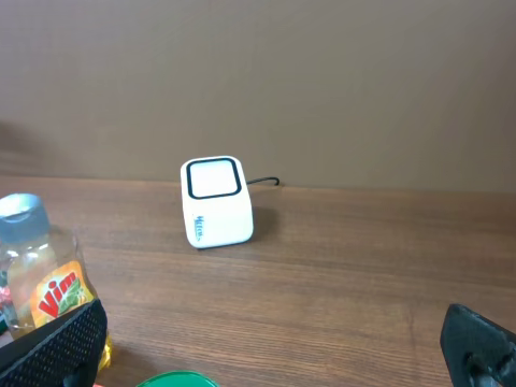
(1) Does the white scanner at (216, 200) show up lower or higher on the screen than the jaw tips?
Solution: Higher.
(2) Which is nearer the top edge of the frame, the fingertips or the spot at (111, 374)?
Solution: The fingertips.
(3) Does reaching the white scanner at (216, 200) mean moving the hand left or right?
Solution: Left.
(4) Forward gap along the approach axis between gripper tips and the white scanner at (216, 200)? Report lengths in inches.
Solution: 13.7 in.
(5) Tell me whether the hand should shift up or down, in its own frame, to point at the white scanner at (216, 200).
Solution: Down.
